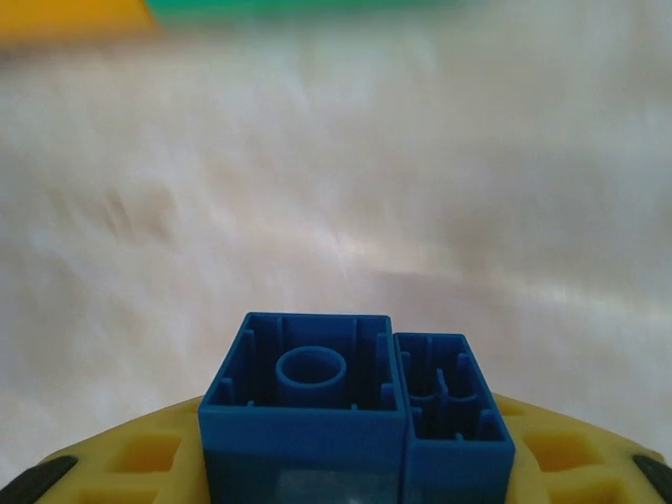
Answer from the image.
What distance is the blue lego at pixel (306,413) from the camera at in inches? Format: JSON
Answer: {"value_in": 2.4}
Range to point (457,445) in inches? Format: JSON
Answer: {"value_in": 2.4}
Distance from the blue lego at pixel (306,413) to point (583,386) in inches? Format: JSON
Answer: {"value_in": 5.2}
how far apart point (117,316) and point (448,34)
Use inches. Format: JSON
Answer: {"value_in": 7.7}
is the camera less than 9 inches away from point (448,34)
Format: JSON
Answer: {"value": true}
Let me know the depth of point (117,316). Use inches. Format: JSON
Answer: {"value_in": 8.0}
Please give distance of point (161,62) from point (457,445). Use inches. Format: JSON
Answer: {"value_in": 8.0}
